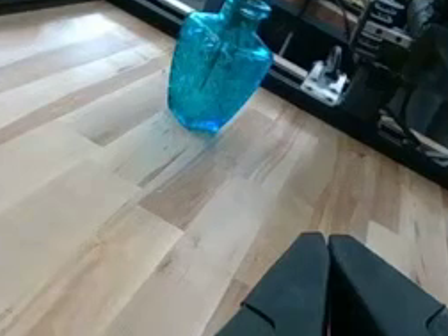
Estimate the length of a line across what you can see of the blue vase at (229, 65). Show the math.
True size ≈ 8.0 cm
Edges: (177, 46), (261, 78)
Size in the image = √((261 - 177)² + (78 - 46)²) = 90 px
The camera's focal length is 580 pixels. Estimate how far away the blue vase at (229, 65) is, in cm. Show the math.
Distance from the camera = focal length · true size / size in the image = 580 · 8.0 / 90 = 51.6 cm
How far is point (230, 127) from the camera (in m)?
0.585
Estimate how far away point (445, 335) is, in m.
0.068
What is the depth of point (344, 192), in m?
0.576
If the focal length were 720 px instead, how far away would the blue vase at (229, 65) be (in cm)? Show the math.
Distance from the camera = focal length · true size / size in the image = 720 · 8.0 / 90 = 64.0 cm
